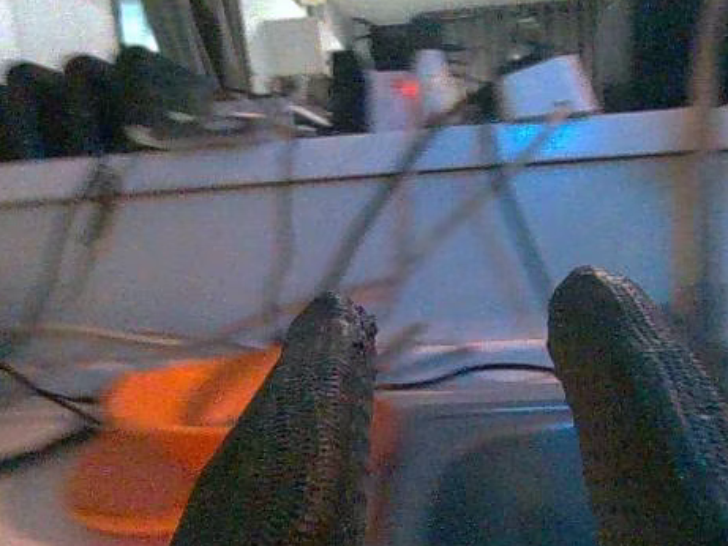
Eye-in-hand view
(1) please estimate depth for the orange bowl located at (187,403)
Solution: approximately 49.7 centimetres
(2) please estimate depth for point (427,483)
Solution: approximately 42.4 centimetres
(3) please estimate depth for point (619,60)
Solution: approximately 60.3 centimetres
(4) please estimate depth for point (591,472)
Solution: approximately 8.2 centimetres
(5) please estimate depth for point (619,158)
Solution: approximately 53.3 centimetres
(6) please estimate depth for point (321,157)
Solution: approximately 56.6 centimetres
